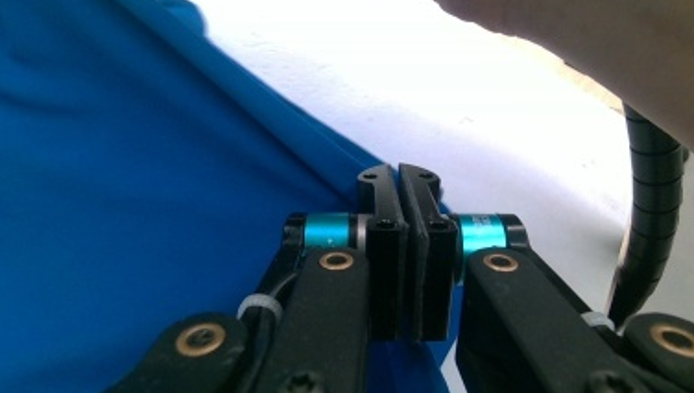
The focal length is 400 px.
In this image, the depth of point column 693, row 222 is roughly 21.0 centimeters.
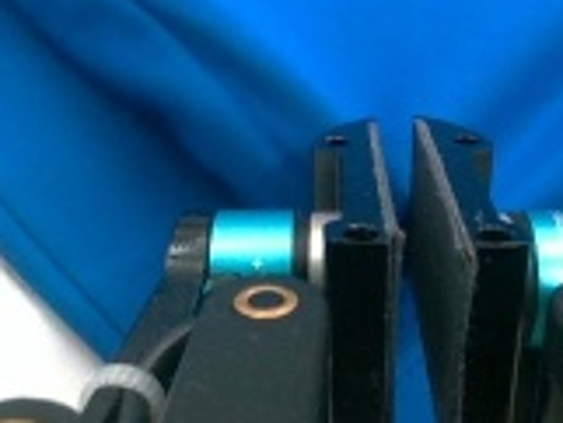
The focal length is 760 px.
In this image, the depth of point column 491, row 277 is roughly 8.0 centimeters.
